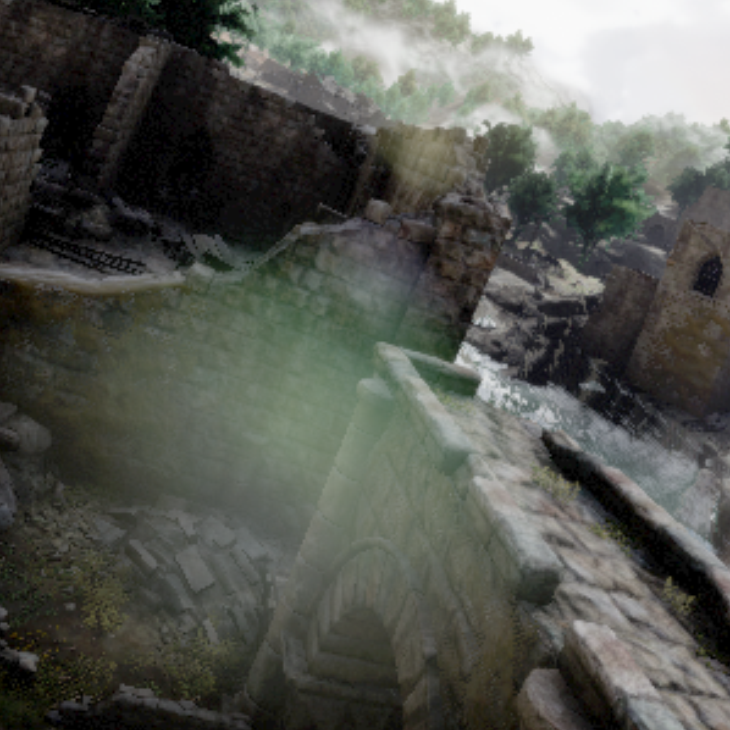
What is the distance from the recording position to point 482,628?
6.95 metres

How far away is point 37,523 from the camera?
1381cm

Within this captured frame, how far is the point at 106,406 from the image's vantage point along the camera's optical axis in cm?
1526

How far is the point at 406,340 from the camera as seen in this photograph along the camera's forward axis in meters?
15.2

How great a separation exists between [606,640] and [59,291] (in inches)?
470

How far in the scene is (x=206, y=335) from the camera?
15.2 metres

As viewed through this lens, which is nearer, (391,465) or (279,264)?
(391,465)

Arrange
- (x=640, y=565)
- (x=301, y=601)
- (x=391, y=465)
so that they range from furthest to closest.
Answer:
(x=301, y=601), (x=391, y=465), (x=640, y=565)

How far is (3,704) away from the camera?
10.3 meters

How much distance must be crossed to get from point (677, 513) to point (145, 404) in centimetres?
3022

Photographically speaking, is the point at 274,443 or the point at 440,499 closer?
the point at 440,499

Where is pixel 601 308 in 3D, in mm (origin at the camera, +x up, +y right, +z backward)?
(4213, 17031, -55628)

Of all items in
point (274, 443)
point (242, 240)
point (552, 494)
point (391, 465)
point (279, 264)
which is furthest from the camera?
point (242, 240)

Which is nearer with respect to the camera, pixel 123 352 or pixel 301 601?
pixel 301 601

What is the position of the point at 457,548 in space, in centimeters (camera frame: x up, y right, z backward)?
(-162, 88, -773)

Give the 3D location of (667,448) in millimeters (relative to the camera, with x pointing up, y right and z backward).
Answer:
(-4306, 16822, -44327)

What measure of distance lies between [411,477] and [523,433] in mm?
2490

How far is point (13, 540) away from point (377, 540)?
6788mm

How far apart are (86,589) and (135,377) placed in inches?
154

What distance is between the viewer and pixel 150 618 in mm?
13288

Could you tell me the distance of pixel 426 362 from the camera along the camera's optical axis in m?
11.5

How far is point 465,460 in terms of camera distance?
27.7 ft

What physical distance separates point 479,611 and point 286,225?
28.6m
